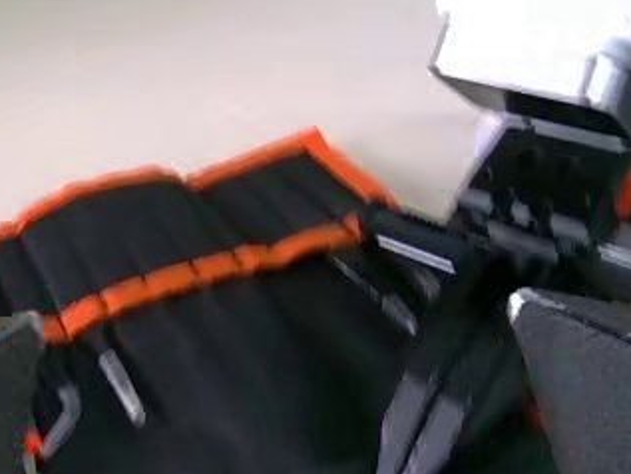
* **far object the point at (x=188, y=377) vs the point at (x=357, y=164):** The point at (x=357, y=164).
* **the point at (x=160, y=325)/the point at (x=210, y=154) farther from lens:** The point at (x=210, y=154).
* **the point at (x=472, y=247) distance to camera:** 230 millimetres.
